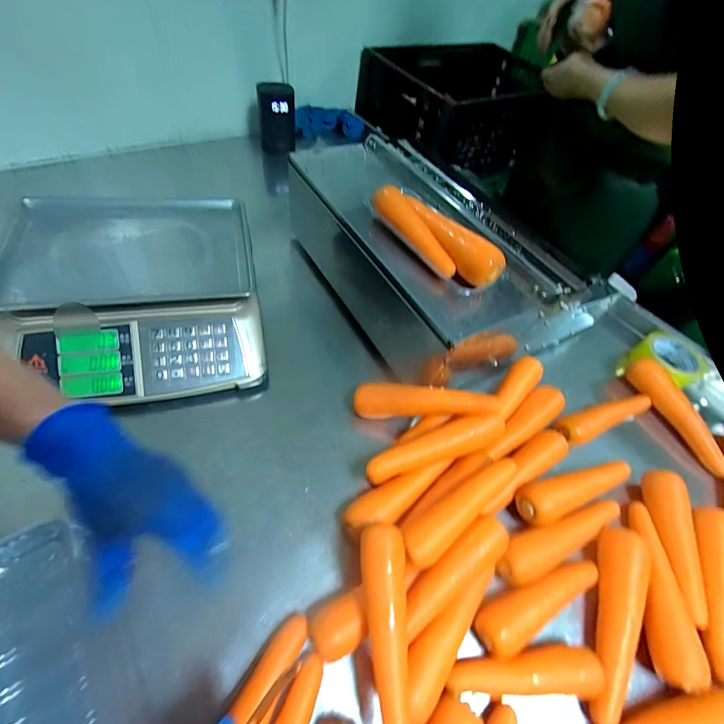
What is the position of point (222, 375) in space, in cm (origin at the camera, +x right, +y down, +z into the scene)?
(-20.5, 2.0, 50.7)

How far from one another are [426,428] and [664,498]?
1.091 feet

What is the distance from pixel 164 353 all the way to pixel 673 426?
2.604 feet

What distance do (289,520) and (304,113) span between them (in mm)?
1144

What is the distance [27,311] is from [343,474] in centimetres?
46.1

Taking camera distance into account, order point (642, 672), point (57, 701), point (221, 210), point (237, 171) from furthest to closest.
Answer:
point (237, 171), point (221, 210), point (642, 672), point (57, 701)

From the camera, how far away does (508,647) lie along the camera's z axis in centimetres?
36.7

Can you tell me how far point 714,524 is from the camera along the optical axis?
1.542 feet

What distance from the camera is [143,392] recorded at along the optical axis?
1.553 ft

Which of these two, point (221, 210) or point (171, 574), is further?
point (221, 210)

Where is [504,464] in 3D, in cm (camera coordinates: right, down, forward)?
(17.7, 12.9, 44.8)

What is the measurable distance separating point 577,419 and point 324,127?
3.420ft

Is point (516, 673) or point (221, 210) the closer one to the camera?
point (516, 673)

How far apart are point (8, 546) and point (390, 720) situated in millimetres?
381

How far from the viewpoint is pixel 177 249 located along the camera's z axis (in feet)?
1.802

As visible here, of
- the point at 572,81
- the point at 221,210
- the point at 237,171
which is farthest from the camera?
the point at 237,171

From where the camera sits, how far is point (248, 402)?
551 millimetres

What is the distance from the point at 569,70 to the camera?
66.8 cm

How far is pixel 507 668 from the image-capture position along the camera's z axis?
0.367 meters

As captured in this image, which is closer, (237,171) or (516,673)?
(516,673)

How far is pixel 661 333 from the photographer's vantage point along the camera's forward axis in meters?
0.686

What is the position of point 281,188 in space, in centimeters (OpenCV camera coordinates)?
(-24.2, -51.3, 104.4)

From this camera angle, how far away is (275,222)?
1.191 meters
